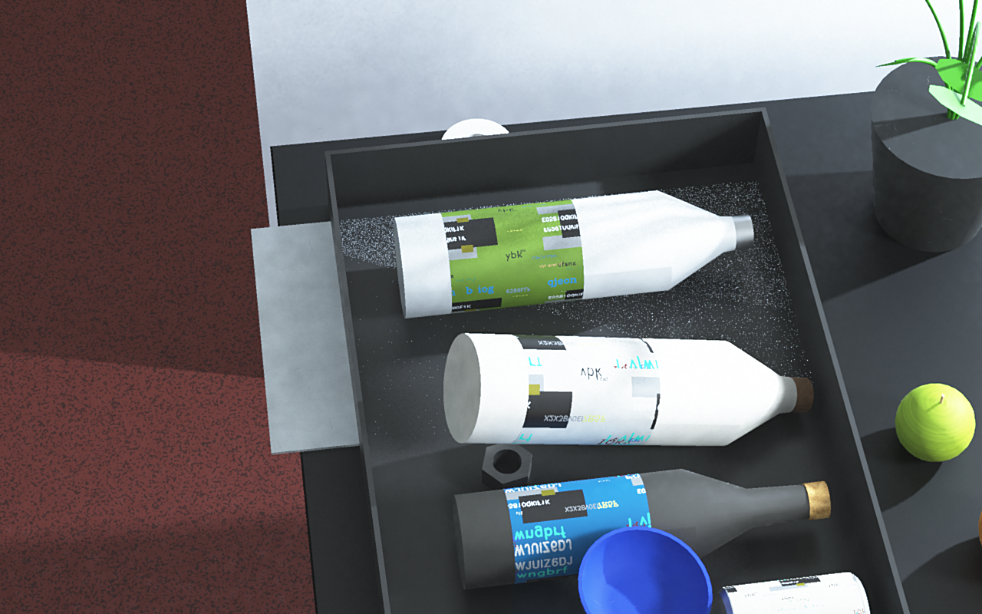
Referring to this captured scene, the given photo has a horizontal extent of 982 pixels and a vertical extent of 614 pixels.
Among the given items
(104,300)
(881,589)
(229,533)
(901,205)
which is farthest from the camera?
(104,300)

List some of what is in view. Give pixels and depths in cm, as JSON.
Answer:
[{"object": "bottle", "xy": [601, 506], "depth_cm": 181.8}]

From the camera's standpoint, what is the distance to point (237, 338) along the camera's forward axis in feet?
9.716

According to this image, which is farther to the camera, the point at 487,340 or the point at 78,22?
the point at 78,22

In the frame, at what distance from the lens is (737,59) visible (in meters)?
2.548

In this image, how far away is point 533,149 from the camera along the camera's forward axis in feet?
6.798

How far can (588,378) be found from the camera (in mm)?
1835

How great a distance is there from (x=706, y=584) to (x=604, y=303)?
0.332 metres

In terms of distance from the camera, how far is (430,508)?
6.245ft

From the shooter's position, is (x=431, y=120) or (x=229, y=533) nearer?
(x=431, y=120)

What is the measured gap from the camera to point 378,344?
6.573 ft

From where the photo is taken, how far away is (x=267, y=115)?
2520 millimetres

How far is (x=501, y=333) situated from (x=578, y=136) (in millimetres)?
197

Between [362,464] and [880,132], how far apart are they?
1.745 feet

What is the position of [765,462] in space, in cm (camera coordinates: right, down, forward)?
(23.1, 13.1, 193.5)

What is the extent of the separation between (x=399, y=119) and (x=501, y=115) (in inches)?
4.53

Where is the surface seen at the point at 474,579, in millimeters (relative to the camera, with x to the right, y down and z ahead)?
(-13, 216, 1816)

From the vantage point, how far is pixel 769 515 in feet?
6.068
